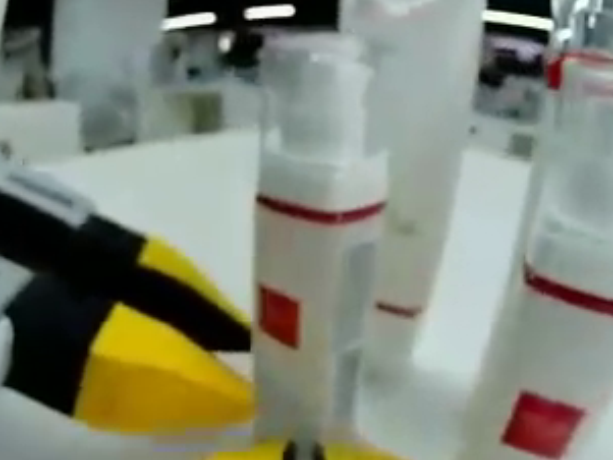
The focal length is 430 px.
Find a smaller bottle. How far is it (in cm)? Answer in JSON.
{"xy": [322, 180], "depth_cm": 9.1}
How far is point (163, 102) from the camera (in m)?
3.334
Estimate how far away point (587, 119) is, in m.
0.065
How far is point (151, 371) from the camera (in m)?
0.091
